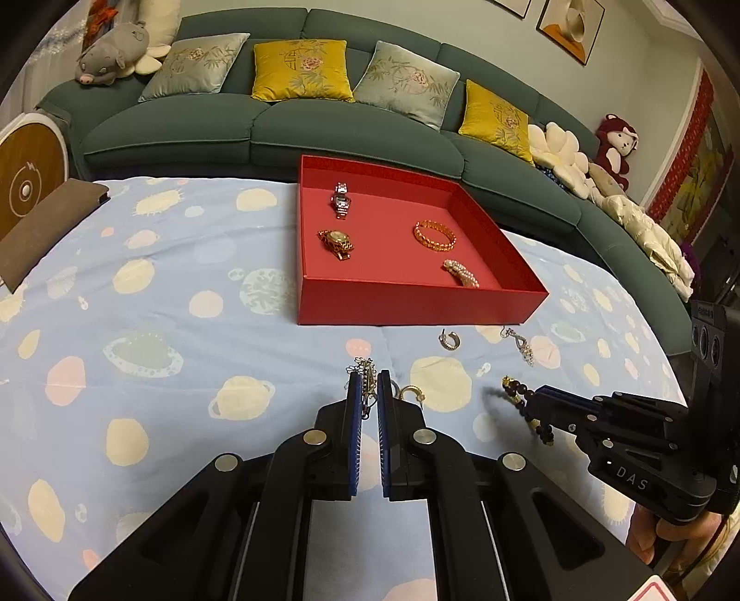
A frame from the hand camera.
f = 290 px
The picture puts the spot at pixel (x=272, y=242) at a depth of 27 centimeters.
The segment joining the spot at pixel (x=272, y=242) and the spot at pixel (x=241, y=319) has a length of 10 centimeters.
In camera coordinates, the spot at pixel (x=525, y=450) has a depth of 19 centimeters.
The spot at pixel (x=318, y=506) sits 13 centimeters from the camera.
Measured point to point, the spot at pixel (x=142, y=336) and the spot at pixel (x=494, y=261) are 37 centimeters apart.
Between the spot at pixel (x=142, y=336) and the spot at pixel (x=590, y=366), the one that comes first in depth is the spot at pixel (x=142, y=336).
